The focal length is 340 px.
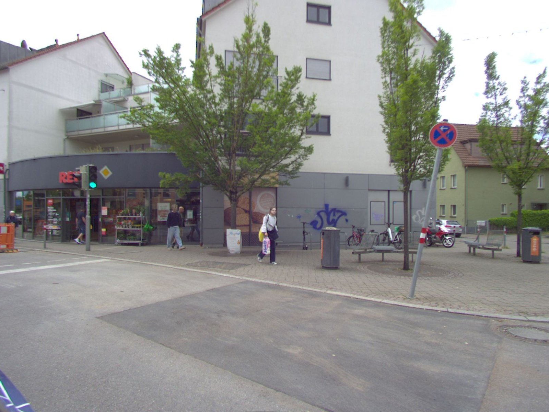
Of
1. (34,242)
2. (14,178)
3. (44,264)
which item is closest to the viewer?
(44,264)

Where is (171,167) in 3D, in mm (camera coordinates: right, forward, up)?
(-5112, 16807, 1842)

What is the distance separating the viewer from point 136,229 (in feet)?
53.2

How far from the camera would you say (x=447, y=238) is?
16143 mm

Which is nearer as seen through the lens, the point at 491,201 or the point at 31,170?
the point at 31,170

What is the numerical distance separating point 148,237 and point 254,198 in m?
5.70

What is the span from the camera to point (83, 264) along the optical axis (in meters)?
10.2

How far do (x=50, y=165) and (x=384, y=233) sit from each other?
17600 millimetres

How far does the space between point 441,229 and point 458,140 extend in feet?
39.0

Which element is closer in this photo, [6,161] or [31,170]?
[31,170]

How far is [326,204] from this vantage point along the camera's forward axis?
17445 mm

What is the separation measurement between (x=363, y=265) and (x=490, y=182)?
2960 cm

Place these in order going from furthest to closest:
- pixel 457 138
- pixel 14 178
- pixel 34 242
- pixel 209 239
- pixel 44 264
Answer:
pixel 14 178, pixel 34 242, pixel 209 239, pixel 44 264, pixel 457 138

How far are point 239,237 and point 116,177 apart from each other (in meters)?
8.54

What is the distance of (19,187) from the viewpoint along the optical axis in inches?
774

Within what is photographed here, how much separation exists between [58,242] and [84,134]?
927 cm

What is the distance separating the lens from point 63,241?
59.0 ft

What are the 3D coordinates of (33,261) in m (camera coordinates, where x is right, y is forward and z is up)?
(-7.99, 11.17, -1.78)

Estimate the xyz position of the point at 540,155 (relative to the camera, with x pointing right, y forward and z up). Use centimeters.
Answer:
(920, 1204, 169)

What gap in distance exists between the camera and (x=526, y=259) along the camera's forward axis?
10.4 m

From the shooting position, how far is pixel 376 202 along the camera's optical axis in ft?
60.1

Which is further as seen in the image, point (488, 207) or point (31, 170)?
point (488, 207)

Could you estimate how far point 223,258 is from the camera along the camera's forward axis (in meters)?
11.4
